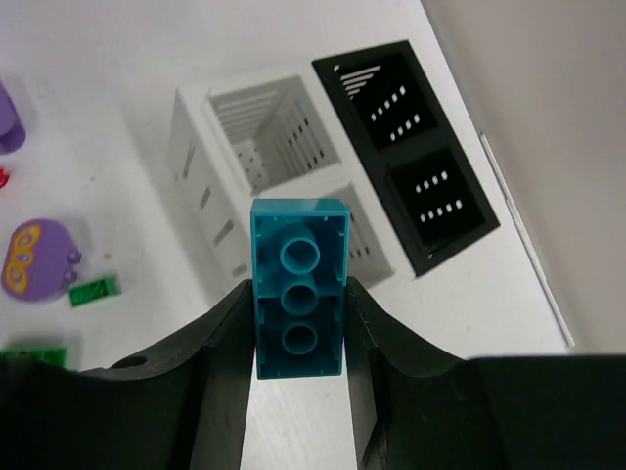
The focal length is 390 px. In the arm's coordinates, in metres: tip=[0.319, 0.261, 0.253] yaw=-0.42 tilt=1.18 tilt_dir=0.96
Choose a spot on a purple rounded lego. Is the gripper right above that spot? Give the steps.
Purple rounded lego: pixel (42, 259)
Where the gripper would land: (301, 287)
Offset right in the image ≈ -0.129 m
Offset up in the image ≈ 0.041 m
Image right, in the arm's axes = (cos(yaw), sin(yaw)) = (cos(-0.42), sin(-0.42)) = (0.913, -0.408)
Image up, in the arm's axes = (-sin(yaw), cos(yaw)) = (0.408, 0.913)
Move = offset right × image right + offset up × image up = -0.129 × (0.913, -0.408) + 0.041 × (0.408, 0.913) = (-0.101, 0.090) m
New position = tip + move = (0.319, 0.261) + (-0.101, 0.090) = (0.218, 0.351) m
Length of the move = √((-0.101)² + 0.090²) = 0.135 m
Lined up (within 0.02 m)? 0.135 ≥ 0.02, so no
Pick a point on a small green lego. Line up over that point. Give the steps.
Small green lego: pixel (99, 289)
Where the gripper would land: (301, 287)
Offset right in the image ≈ -0.090 m
Offset up in the image ≈ 0.023 m
Image right, in the arm's axes = (cos(yaw), sin(yaw)) = (cos(-0.42), sin(-0.42)) = (0.913, -0.408)
Image up, in the arm's axes = (-sin(yaw), cos(yaw)) = (0.408, 0.913)
Move = offset right × image right + offset up × image up = -0.090 × (0.913, -0.408) + 0.023 × (0.408, 0.913) = (-0.073, 0.058) m
New position = tip + move = (0.319, 0.261) + (-0.073, 0.058) = (0.246, 0.319) m
Length of the move = √((-0.073)² + 0.058²) = 0.093 m
Lined up before moving (within 0.02 m)? 0.093 ≥ 0.02, so no
